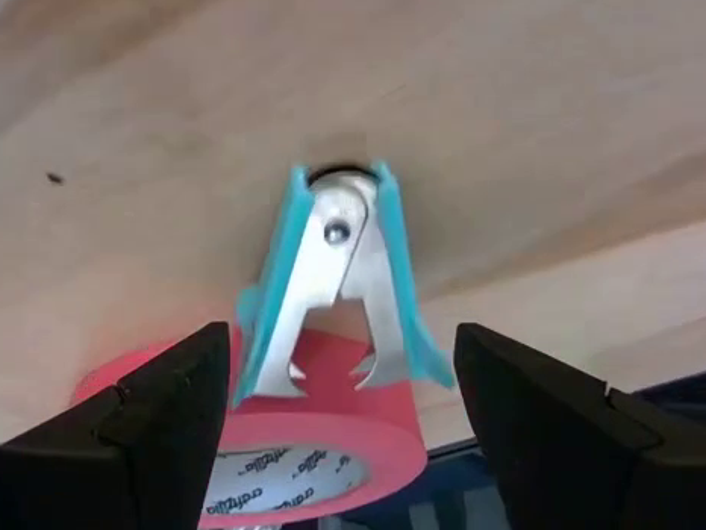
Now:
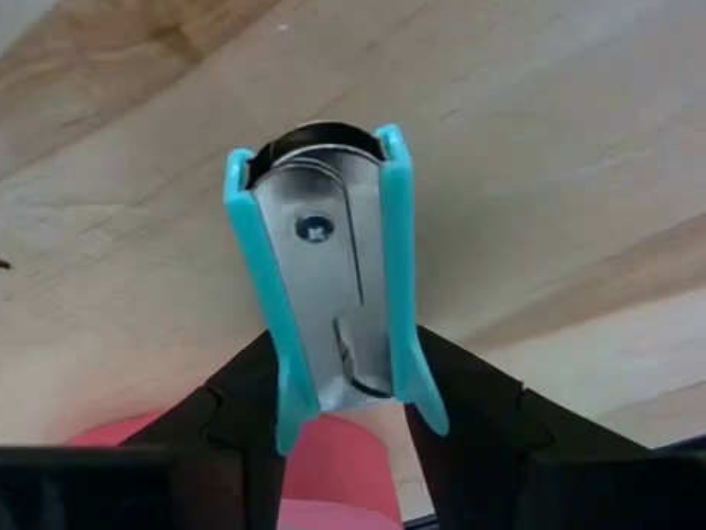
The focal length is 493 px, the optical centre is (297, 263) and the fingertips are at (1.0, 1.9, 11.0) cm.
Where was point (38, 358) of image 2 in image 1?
[83, 280]
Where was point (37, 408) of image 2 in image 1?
[70, 336]
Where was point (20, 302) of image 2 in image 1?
[69, 217]
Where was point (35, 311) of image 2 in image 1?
[83, 229]
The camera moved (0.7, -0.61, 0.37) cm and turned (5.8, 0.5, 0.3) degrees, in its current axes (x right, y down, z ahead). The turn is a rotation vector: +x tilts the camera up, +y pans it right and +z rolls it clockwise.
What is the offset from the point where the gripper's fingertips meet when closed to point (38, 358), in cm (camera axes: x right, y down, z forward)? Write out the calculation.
In image 1: (83, 280)
Lens distortion: small
Corrected for the turn = (83, 280) rotated by (-5.8, -0.5, -0.3) degrees = (76, 332)
Shift in x = 76 − 38 = 38 px
Pixels from centre = 76 − 297 = -221 px
Depth = (focal length × move right − pixels from centre × move ahead) ÷ shift = (493 × 0.7 − (-221) × 0.37) ÷ 38 = (345.1 − (-81.77)) ÷ 38 = 426.87 ÷ 38 = 11.2 cm
Right of the camera = (x − centre x) × depth ÷ focal length = (38 − 297) × 11.2 ÷ 493 = -5.9 cm
Down from the camera = (y − centre y) × depth ÷ focal length = (358 − 263) × 11.2 ÷ 493 = 2.2 cm
From the fingertips = (right, down, depth) − fingertips = (-5.9, 2.2, 11.2) − (1.0, 1.9, 11.0) = (-6.9, 0.3, 0.2) cm
Between the fingers? no
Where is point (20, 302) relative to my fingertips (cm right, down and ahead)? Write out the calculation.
In image 1: (69, 217)
Lens distortion: small
Corrected for the turn = (69, 217) rotated by (-5.8, -0.5, -0.3) degrees = (65, 268)
Shift in x = 65 − 20 = 45 px
Pixels from centre = 65 − 297 = -232 px
Depth = (focal length × move right − pixels from centre × move ahead) ÷ shift = (493 × 0.7 − (-232) × 0.37) ÷ 45 = (345.1 − (-85.84)) ÷ 45 = 430.94 ÷ 45 = 9.6 cm
Right of the camera = (x − centre x) × depth ÷ focal length = (20 − 297) × 9.6 ÷ 493 = -5.4 cm
Down from the camera = (y − centre y) × depth ÷ focal length = (302 − 263) × 9.6 ÷ 493 = 0.8 cm
From the fingertips = (right, down, depth) − fingertips = (-5.4, 0.8, 9.6) − (1.0, 1.9, 11.0) = (-6.4, -1.1, -1.4) cm
Between the fingers? no
